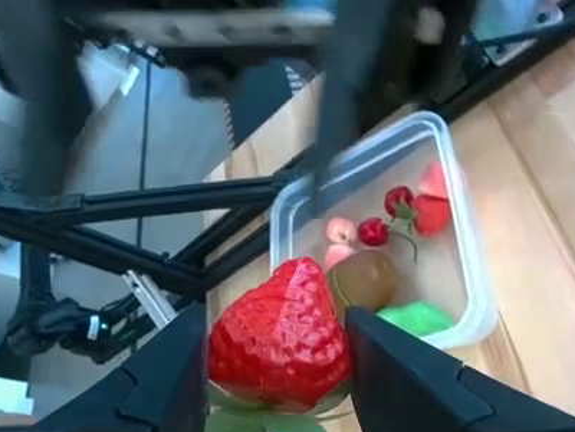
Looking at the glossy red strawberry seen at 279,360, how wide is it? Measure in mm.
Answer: 28 millimeters
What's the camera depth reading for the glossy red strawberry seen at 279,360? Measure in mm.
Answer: 89 millimeters
